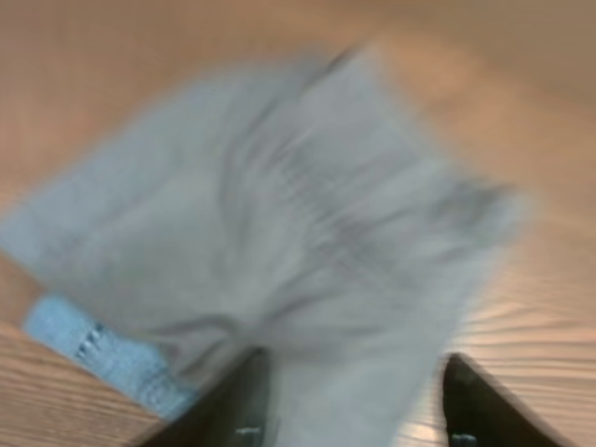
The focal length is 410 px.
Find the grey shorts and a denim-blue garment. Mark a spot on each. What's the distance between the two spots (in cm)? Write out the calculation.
Grey shorts: pixel (296, 236), depth: about 26.7 cm
Denim-blue garment: pixel (102, 354), depth: about 25.6 cm
Gap in the image plane: about 14.4 cm
Depth gap = 26.7 - 25.6 = 1.1 cm
Distance = sqrt(gap in the image plane^2 + depth gap^2) = sqrt(14.4^2 + 1.1^2) = 14.4 cm
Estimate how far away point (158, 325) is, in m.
0.236
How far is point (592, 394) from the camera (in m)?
0.378
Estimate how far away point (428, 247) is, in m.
0.279
